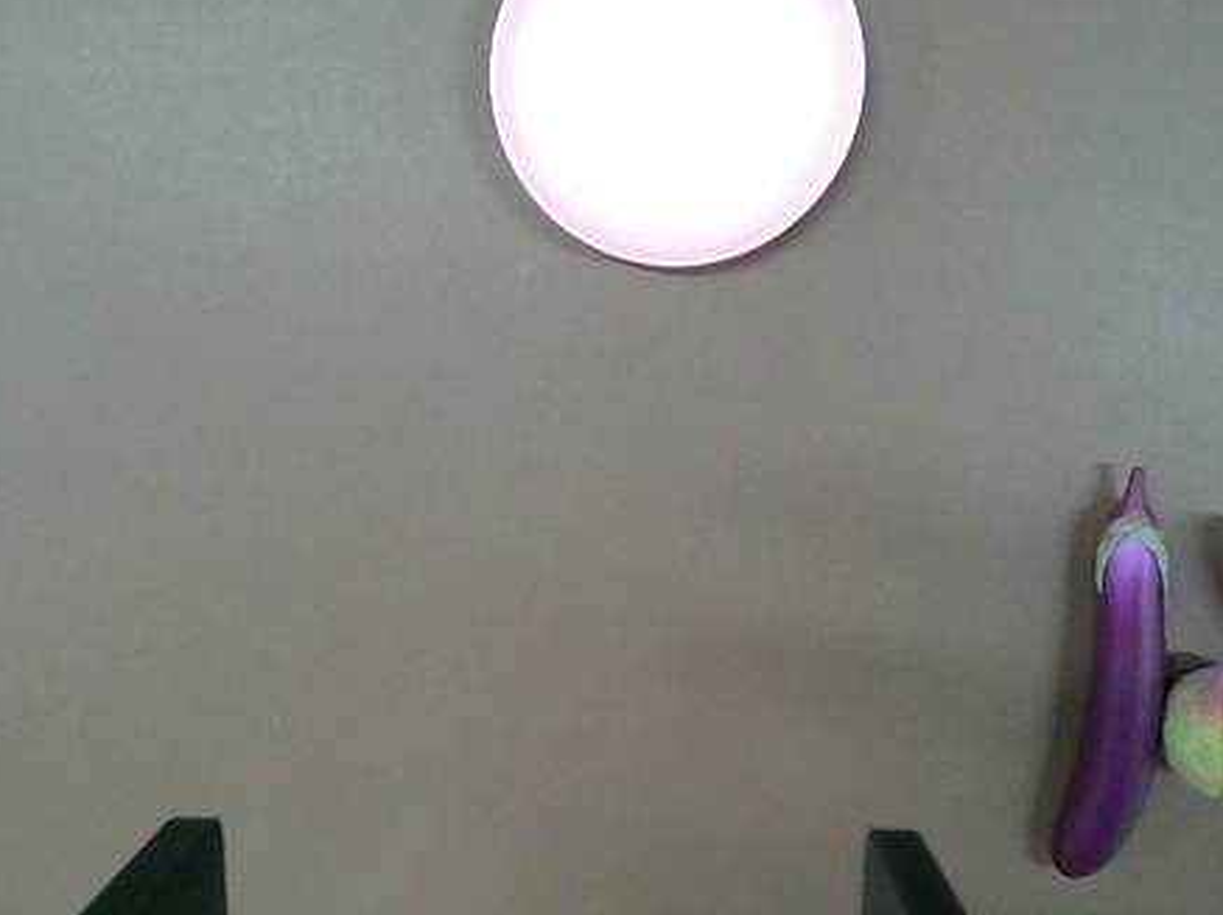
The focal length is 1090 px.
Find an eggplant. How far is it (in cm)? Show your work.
Location: (1115, 678)
Opposite edges: (1092, 872), (1151, 508)
Size in the image = sqrt((1151 - 1092)^2 + (872 - 508)^2) = 369 px
True size ≈ 22.1 cm
Distance from the camera = focal length * true size / size in the image = 1090 * 22.1 / 369 = 65.3 cm
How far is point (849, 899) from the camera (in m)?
0.678
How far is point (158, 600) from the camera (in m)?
0.651
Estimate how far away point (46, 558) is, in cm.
64.7
